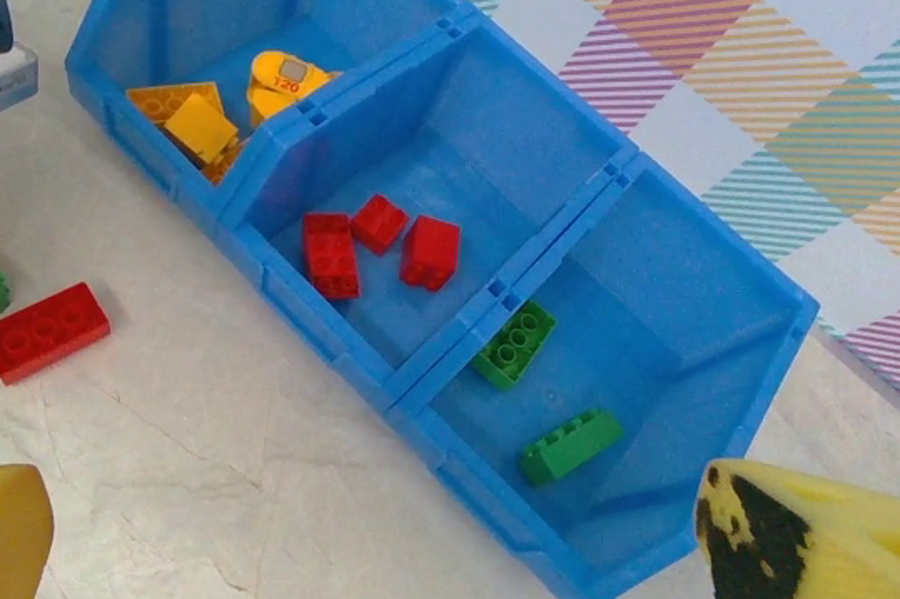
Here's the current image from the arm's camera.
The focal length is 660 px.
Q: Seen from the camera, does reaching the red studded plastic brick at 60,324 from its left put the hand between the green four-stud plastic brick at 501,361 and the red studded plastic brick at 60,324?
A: no
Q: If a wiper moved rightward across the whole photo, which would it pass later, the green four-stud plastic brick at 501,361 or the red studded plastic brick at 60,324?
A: the green four-stud plastic brick
